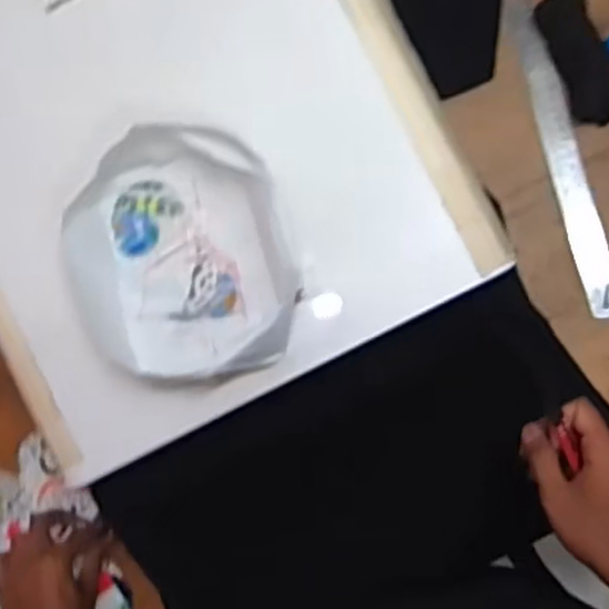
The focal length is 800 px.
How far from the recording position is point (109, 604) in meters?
0.77

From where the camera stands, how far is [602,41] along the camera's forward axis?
0.78 m

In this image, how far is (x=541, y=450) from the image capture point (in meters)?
0.60

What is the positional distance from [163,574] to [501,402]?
0.36 m

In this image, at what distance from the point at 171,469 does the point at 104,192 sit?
26.4 cm

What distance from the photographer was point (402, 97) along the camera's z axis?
24.54 inches

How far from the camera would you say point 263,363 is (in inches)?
24.39

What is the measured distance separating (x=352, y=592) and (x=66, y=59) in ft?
1.77

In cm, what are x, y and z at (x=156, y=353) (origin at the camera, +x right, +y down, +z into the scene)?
(-11.5, 4.0, 62.9)

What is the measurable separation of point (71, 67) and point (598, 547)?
0.55 m

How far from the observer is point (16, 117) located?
66.8 centimetres

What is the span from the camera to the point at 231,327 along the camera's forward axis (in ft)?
2.06

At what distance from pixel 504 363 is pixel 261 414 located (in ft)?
0.76

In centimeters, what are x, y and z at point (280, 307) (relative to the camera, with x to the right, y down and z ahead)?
(-1.8, 0.4, 59.5)

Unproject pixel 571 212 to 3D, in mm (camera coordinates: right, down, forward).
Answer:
(261, -87, 790)

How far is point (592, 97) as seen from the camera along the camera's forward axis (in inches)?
30.83

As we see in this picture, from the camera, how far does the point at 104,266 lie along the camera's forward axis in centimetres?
64.3

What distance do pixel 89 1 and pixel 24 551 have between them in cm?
47.4
